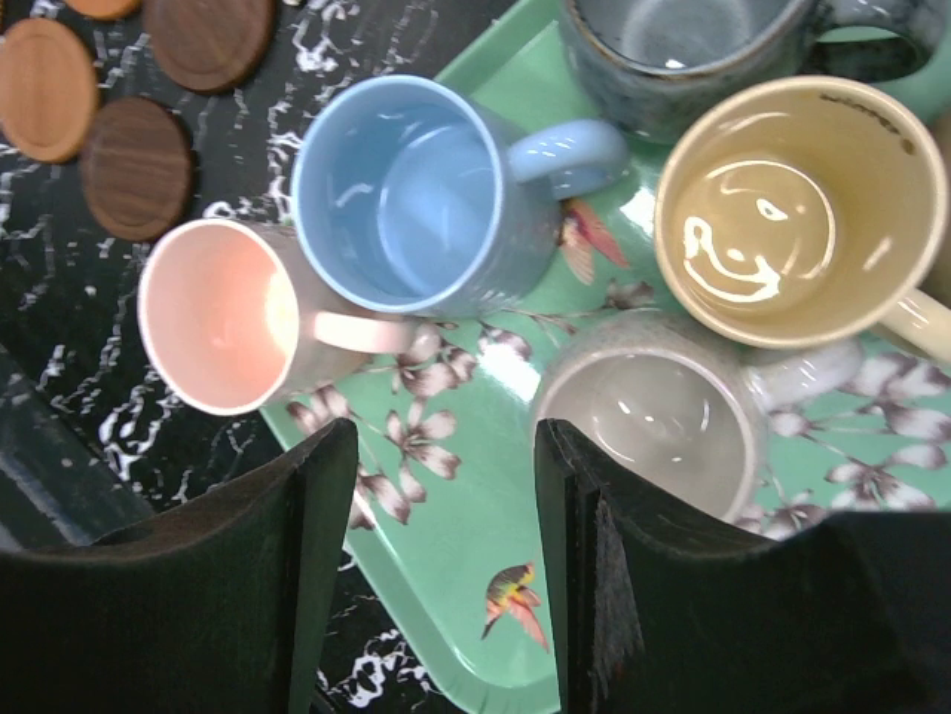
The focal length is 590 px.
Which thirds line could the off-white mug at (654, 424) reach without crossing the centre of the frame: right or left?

right

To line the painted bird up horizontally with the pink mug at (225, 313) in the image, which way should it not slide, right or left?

right

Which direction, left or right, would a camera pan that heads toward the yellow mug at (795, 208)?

right

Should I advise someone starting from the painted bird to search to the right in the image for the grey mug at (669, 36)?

yes

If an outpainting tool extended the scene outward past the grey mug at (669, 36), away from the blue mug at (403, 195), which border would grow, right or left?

right

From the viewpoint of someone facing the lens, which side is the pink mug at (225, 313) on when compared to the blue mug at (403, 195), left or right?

right

